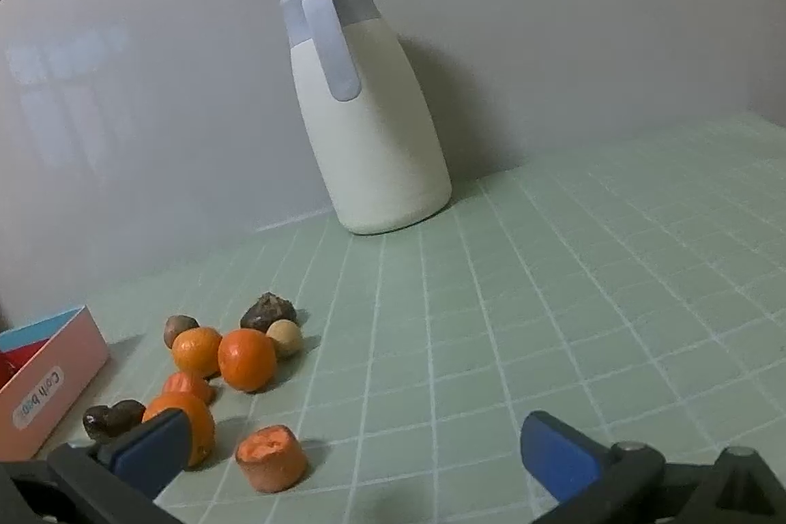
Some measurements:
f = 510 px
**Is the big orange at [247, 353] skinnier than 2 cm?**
no

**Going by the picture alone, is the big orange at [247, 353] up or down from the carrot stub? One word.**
up

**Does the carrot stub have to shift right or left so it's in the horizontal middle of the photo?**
right

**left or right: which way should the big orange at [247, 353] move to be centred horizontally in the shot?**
right

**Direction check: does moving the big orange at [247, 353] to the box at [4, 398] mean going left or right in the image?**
left

